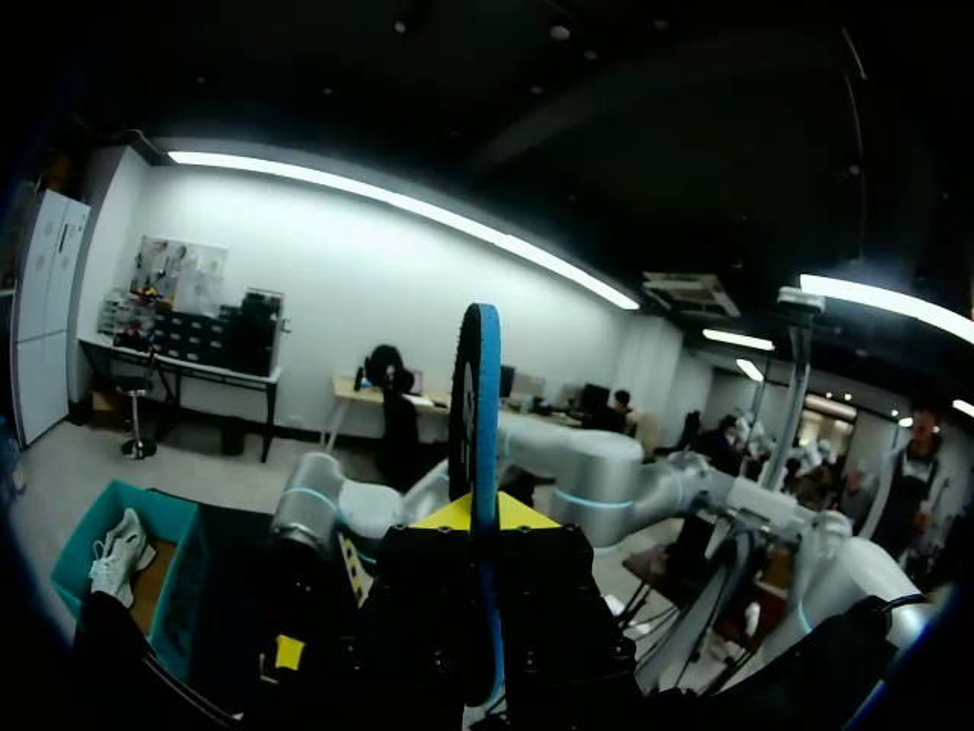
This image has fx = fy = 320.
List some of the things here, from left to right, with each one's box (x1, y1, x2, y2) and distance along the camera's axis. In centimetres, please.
1. wooden desk: [321, 376, 450, 452], 237.2 cm
2. computer monitor: [511, 370, 545, 397], 391.4 cm
3. computer monitor: [555, 384, 583, 411], 442.8 cm
4. computer monitor: [580, 384, 610, 414], 444.8 cm

